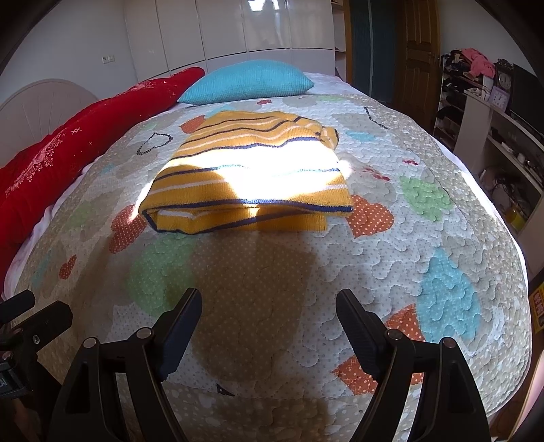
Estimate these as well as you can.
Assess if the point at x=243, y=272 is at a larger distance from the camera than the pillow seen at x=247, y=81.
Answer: No
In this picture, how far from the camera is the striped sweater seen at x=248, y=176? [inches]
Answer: 7
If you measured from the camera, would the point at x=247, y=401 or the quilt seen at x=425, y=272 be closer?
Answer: point at x=247, y=401
